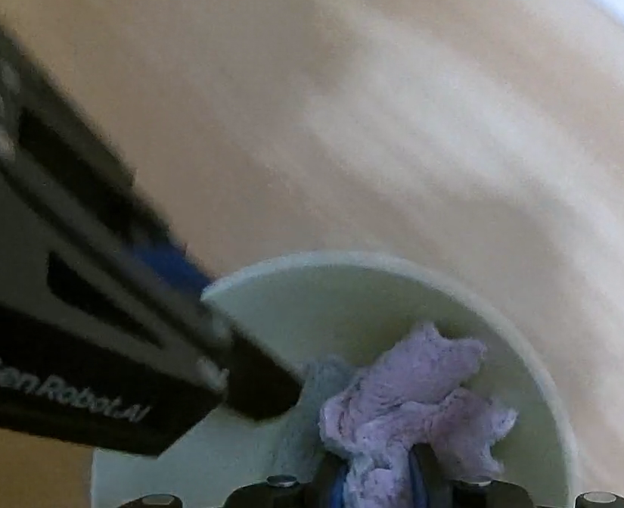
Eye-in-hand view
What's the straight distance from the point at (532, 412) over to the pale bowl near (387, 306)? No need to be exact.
5 cm

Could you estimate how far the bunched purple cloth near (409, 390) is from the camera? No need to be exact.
14 cm

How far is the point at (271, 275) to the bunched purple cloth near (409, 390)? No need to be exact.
5 cm

